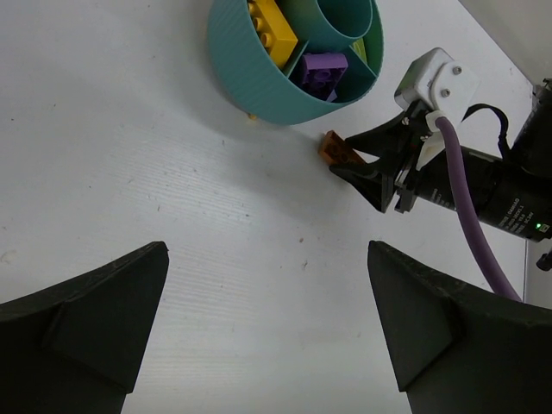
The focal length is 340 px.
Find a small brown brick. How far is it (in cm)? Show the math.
Pixel: (331, 148)
Opposite edges: (328, 165), (348, 145)
Apparent span = √((348 − 328)² + (165 − 145)²) = 28 px
Actual span ≈ 3.3 cm
Depth = focal length × actual span ÷ apparent span = 340 × 3.3 ÷ 28 = 40.1 cm
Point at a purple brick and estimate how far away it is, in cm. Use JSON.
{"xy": [323, 71], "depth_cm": 25.7}
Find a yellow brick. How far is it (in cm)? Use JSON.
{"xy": [274, 26], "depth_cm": 24.0}
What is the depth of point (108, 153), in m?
0.265
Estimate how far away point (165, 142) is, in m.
0.290
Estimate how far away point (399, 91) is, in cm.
23.1
